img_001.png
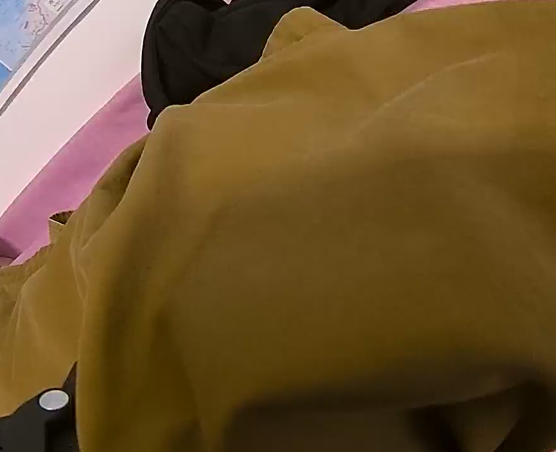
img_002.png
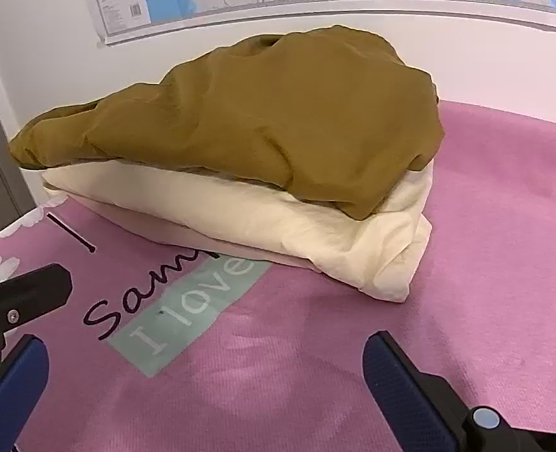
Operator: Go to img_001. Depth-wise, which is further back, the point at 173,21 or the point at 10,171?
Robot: The point at 10,171
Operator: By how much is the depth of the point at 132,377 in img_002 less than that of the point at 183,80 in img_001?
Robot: 8.4 cm
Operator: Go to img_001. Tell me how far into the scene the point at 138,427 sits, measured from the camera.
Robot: 6.1 cm
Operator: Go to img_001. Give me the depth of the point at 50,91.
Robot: 38.4 cm
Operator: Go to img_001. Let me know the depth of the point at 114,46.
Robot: 37.4 cm
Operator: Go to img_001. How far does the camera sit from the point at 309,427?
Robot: 5.8 cm
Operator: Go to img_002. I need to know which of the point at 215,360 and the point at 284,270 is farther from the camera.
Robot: The point at 284,270
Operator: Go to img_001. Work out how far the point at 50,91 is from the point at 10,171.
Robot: 13.2 cm
